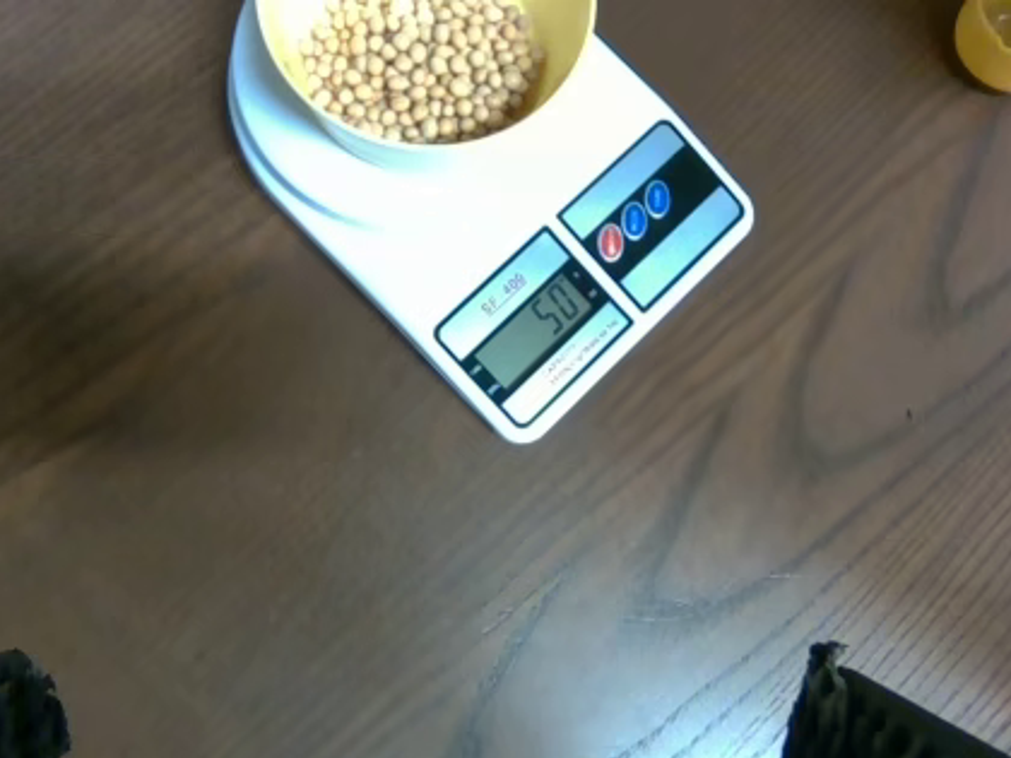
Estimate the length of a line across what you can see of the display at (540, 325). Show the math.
Real span: about 5.0 cm
Opposite edges: (491, 373), (576, 292)
Span in pixels = sqrt((576 - 491)^2 + (373 - 292)^2) = 117 px
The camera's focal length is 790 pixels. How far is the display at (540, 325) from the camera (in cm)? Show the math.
Distance = focal length * real span / span in pixels = 790 * 5.0 / 117 = 33.8 cm
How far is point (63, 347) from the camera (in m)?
0.334
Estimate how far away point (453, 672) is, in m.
0.324
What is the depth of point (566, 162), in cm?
33.2
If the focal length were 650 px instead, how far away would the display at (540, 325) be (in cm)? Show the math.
Distance = focal length * real span / span in pixels = 650 * 5.0 / 117 = 27.8 cm
